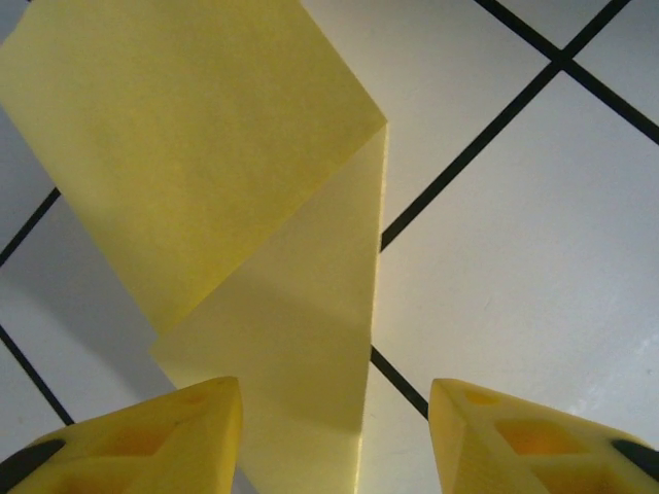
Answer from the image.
Q: How far should the end effector advance along its axis to be level with the pale-yellow paper sheet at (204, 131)? Answer in centimetres. Just the number.
A: 5.2
Q: need to line up on the pale-yellow paper sheet, how much each way
Answer in centimetres. Just the number. Use signs: + is left and up.
A: (+3.7, +5.1)
